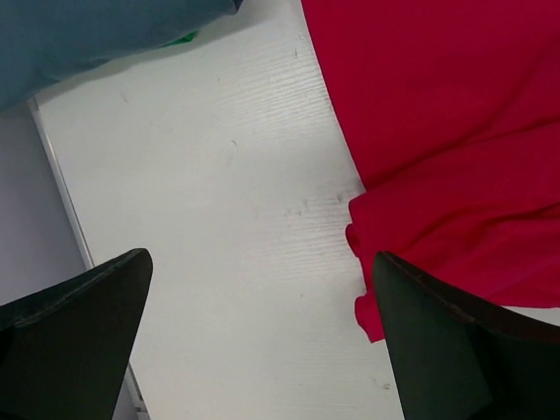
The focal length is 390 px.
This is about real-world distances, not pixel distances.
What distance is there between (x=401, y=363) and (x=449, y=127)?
21.8cm

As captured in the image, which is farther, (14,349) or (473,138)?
(473,138)

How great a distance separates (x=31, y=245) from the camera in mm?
410

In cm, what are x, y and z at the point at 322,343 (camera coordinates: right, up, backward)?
(4.1, -13.0, -37.4)

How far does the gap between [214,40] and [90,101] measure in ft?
0.455

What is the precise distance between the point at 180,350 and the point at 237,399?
0.084 meters

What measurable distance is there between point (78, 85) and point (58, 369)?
1.126 feet

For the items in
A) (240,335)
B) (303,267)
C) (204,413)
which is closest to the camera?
(303,267)

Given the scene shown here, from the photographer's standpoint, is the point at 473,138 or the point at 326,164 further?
the point at 326,164

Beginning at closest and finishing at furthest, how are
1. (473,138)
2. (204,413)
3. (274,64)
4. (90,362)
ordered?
(90,362), (473,138), (274,64), (204,413)

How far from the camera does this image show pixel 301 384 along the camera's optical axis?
394 mm

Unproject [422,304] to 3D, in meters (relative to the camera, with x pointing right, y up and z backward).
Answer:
(0.038, -0.025, -0.103)

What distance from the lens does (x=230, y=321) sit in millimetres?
394

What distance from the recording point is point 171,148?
35.5cm

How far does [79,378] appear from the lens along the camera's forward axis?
0.313 feet

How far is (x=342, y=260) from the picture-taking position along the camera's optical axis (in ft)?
1.129

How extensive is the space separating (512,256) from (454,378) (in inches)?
9.29

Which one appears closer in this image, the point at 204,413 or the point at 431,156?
the point at 431,156

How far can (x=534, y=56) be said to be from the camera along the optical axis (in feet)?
0.856

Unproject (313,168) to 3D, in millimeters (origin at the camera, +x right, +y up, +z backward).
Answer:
(28, 35, -327)

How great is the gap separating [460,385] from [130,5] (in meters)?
0.278

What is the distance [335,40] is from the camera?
0.289m

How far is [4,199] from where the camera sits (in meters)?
0.390
